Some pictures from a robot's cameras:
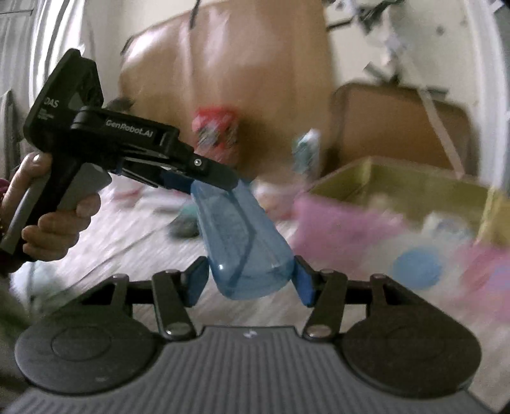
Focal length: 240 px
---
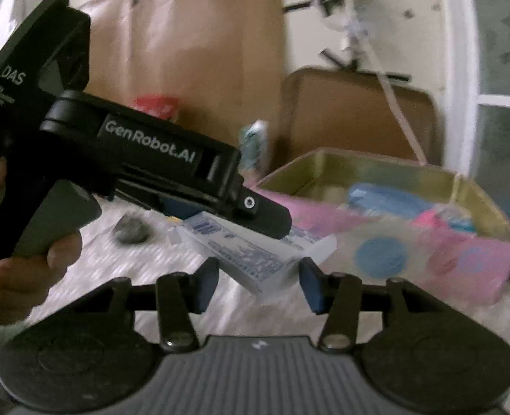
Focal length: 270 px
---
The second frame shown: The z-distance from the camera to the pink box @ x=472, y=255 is 179 mm.
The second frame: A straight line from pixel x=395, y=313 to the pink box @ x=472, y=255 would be 193 mm long.
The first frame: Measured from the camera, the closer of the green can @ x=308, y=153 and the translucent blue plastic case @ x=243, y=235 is the translucent blue plastic case.
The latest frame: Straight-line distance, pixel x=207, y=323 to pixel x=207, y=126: 522 mm.
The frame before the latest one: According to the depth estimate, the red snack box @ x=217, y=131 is 548 mm from the camera.
